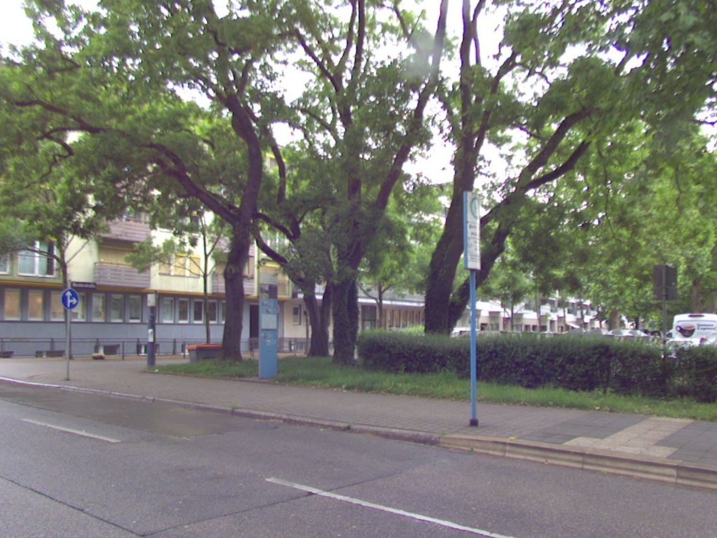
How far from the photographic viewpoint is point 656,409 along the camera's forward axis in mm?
10418

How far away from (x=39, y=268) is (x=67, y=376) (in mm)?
17445

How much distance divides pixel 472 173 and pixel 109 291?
2618cm

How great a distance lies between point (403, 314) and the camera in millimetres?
66594

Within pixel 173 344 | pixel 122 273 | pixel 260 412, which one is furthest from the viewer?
pixel 173 344

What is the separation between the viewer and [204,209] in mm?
24148

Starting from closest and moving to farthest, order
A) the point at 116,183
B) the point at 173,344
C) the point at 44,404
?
the point at 44,404, the point at 116,183, the point at 173,344

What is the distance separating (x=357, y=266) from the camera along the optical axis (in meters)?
19.6

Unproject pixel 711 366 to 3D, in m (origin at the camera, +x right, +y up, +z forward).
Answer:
(6.90, -1.86, 12.42)

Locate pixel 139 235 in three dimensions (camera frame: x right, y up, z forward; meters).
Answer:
(-13.83, 2.05, 38.90)

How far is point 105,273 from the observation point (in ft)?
121

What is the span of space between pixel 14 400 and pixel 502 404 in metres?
10.0

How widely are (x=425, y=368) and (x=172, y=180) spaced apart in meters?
11.9

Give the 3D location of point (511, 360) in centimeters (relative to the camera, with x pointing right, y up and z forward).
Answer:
(354, -207, 1459)

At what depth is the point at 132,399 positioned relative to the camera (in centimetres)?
1374

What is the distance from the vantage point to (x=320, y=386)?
1477 cm

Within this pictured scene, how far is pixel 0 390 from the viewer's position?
1528 cm

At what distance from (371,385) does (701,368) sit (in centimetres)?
669

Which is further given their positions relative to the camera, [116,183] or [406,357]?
[116,183]

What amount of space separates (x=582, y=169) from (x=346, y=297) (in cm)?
1051

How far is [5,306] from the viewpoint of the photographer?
33.9 meters

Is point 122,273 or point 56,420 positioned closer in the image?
point 56,420

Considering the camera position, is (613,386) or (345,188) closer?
(613,386)
